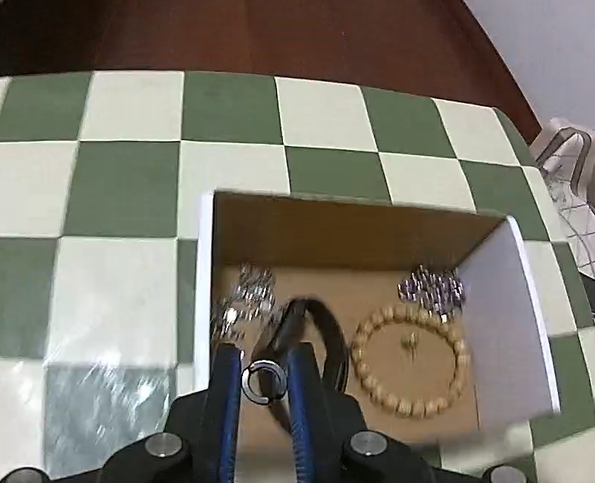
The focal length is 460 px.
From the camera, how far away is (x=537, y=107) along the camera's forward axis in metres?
1.084

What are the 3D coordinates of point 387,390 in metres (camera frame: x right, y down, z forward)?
(0.054, 0.088, 0.257)

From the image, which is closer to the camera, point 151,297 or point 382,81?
point 151,297

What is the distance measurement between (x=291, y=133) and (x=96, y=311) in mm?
196

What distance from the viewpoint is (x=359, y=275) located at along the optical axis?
295mm

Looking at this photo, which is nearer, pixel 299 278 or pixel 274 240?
pixel 274 240

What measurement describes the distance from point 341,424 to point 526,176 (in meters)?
0.381

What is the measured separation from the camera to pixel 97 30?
1009 millimetres

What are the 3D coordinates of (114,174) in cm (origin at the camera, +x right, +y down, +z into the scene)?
(-12.5, -4.6, 29.2)

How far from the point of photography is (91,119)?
0.310 meters

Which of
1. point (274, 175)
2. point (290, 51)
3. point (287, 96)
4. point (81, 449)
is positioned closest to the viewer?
point (81, 449)

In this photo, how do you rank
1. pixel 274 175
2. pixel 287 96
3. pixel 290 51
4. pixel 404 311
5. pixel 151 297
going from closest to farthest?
pixel 151 297, pixel 404 311, pixel 274 175, pixel 287 96, pixel 290 51

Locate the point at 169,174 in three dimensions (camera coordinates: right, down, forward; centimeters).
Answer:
(-8.7, -4.6, 30.2)

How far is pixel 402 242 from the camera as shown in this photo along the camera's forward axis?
0.271 metres

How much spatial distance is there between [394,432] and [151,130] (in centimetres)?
26.6

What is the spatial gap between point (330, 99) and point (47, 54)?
35.99 inches

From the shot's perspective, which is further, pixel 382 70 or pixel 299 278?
pixel 382 70

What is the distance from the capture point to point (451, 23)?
1.413m

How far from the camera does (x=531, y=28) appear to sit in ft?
3.475

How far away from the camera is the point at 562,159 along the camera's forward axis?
694 millimetres

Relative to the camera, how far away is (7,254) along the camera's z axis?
246 mm

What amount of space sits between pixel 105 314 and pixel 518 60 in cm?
130.0

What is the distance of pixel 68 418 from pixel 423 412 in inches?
8.09
